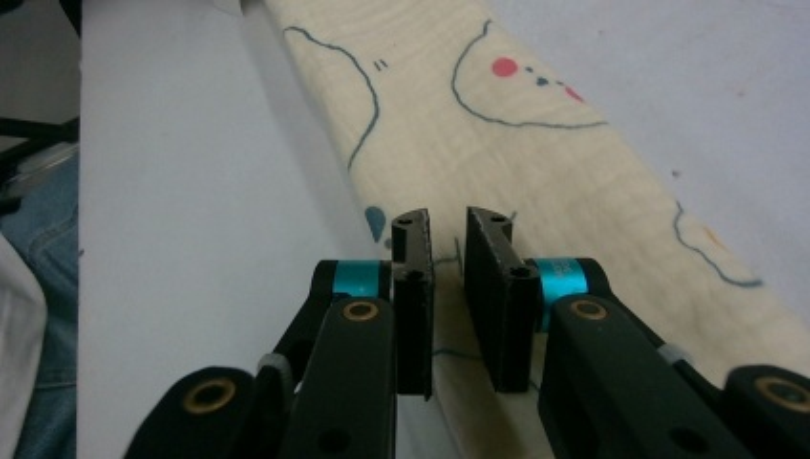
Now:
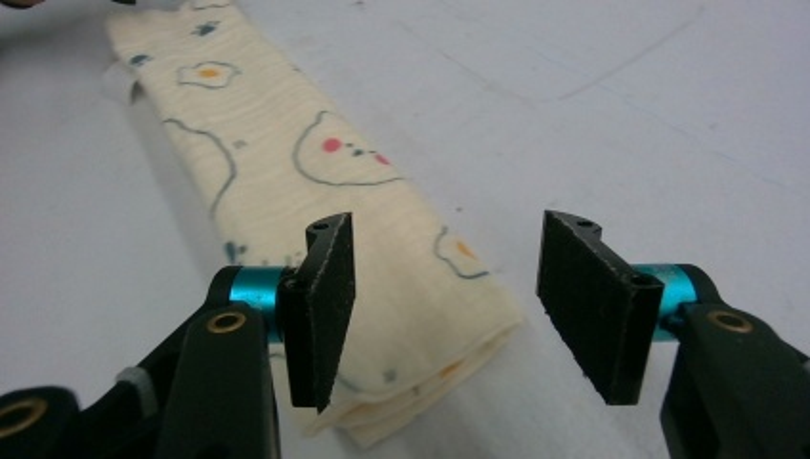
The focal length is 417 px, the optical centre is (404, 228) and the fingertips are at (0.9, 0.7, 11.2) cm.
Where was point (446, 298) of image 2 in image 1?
[701, 307]
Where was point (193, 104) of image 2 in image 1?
[321, 7]
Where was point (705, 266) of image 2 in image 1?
out of view
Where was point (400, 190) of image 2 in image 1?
[608, 140]
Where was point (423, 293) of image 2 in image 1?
[658, 293]
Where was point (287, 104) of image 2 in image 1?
[441, 7]
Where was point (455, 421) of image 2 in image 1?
out of view
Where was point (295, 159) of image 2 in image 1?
[455, 87]
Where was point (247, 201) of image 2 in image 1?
[391, 149]
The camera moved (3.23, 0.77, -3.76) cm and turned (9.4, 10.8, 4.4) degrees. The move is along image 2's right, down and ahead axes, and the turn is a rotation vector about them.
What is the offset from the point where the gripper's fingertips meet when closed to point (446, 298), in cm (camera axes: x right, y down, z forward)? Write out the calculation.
In image 1: (701, 307)
Lens distortion: small
Corrected for the turn = (701, 307) rotated by (-9.4, -10.8, -4.4) degrees = (611, 349)
Disparity in x = 611 - 446 = 165 px
Pixels from centre = 611 - 404 = 207 px
Depth = (focal length * move right - pixels from centre * move ahead) / disparity = (417 * 3.23 - 207 * (-3.76)) / 165 = (1346.91 - (-778.32)) / 165 = 2125.23 / 165 = 12.9 cm
Right of the camera = (x - centre x) * depth / focal length = (446 - 404) * 12.9 / 417 = 1.3 cm
Down from the camera = (y - centre y) * depth / focal length = (298 - 228) * 12.9 / 417 = 2.2 cm
Offset = (right, down, depth) - fingertips = (1.3, 2.2, 12.9) - (0.9, 0.7, 11.2) = (0.4, 1.5, 1.7) cm
Would closing now pinch that exact spot? no
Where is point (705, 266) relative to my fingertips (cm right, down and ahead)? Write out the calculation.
In image 1: out of view, so can't triangulate
Depth by eye: about 14.3 cm
Right of the camera: about 10.5 cm
Down from the camera: about 1.3 cm
Offset = (right, down, depth) - fingertips = (10.5, 1.3, 14.3) - (0.9, 0.7, 11.2) = (9.6, 0.6, 3.1) cm
Would closing now pinch that exact spot? no
